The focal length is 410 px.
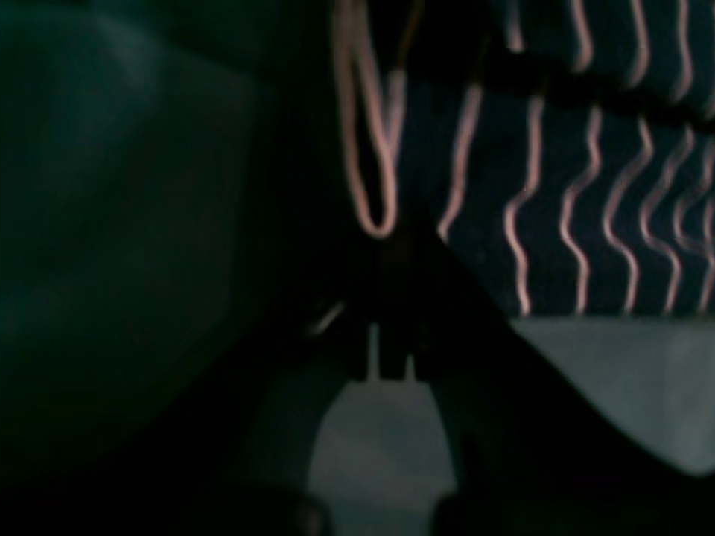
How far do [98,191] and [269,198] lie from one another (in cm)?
3.6

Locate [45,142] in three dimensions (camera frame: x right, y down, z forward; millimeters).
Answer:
(-62, -25, 85)

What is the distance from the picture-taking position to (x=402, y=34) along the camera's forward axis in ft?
0.359

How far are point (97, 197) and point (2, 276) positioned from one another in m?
0.023

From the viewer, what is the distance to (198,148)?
9.7cm

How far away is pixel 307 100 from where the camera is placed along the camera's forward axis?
0.104 m

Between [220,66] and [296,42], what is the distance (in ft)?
0.066

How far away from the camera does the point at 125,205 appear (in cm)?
9.2

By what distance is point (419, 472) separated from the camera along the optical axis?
0.436ft

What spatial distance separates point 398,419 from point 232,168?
8.8cm

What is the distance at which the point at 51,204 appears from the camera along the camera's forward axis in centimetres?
8.7

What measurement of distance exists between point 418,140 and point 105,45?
0.249 ft

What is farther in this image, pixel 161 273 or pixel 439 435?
pixel 439 435

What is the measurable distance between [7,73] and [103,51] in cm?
1.7

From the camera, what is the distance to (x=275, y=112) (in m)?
0.103

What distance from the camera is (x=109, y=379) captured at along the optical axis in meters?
0.094

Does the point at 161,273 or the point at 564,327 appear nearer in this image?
the point at 161,273

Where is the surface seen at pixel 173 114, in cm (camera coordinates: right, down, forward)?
(-4.1, -3.4, 9.4)

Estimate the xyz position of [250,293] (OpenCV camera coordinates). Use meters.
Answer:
(-0.027, 0.007, 0.105)

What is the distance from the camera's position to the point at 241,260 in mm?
103
